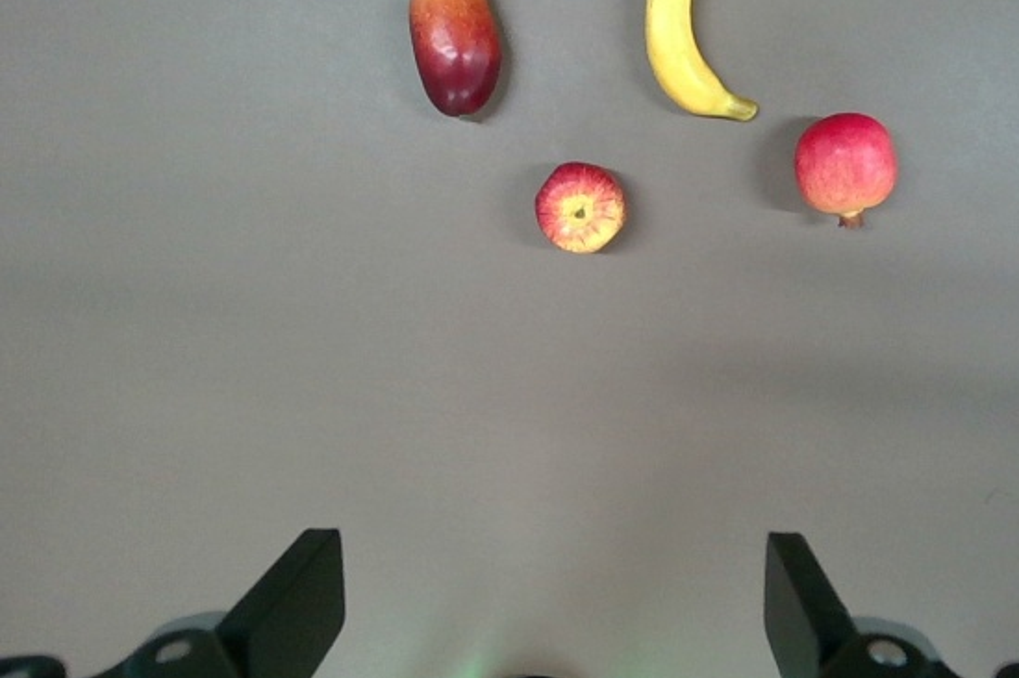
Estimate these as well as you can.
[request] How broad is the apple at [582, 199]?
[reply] Approx. 0.071 m
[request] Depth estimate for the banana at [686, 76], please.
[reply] Approx. 0.556 m
